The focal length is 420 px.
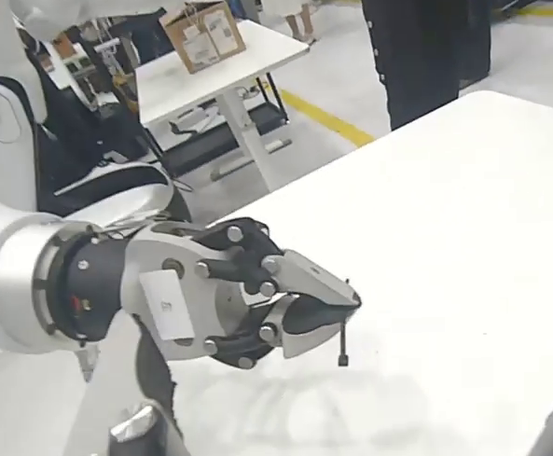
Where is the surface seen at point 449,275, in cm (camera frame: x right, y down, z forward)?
(15.7, 4.3, 35.1)

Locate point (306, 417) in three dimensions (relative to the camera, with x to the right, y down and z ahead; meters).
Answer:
(0.024, 0.149, 0.317)

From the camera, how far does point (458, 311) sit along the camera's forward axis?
1.047ft

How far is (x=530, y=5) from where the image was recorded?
2.444 m

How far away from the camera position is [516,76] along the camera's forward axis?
1.891m

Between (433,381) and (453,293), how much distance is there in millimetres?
86

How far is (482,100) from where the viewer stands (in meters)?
0.563

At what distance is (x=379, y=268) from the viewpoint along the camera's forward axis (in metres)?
0.399

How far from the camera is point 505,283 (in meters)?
0.316

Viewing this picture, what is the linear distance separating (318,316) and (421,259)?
0.615 feet

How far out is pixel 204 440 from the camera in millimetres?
348

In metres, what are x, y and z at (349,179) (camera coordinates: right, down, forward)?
(0.098, -0.060, 0.542)

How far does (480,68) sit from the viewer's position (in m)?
1.933

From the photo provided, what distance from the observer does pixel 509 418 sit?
9.29 inches

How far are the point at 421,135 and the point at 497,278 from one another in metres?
0.285
